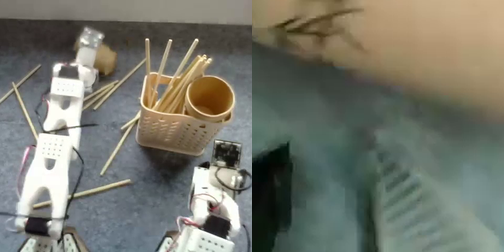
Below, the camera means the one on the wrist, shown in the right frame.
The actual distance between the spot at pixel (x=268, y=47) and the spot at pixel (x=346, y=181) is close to 3.7 cm.
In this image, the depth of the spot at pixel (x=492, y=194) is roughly 12.3 cm.
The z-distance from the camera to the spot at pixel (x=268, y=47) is 12.7 cm.
